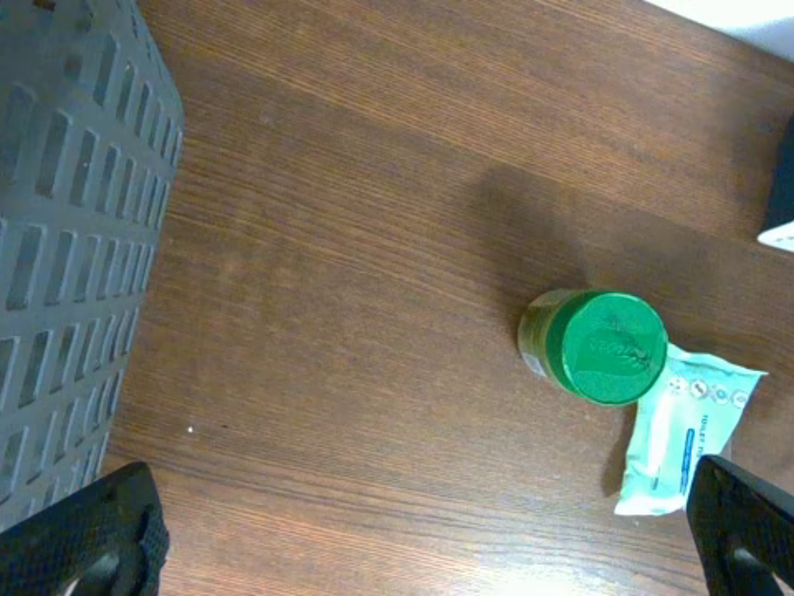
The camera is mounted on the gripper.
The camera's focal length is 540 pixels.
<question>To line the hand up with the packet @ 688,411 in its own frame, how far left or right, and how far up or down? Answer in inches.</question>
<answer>right 7.4 and down 6.7</answer>
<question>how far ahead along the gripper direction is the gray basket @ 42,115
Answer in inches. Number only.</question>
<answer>3.8</answer>
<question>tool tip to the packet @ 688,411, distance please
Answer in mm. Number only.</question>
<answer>348</answer>
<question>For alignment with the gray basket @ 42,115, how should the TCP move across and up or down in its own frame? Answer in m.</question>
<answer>left 0.116 and up 0.051</answer>
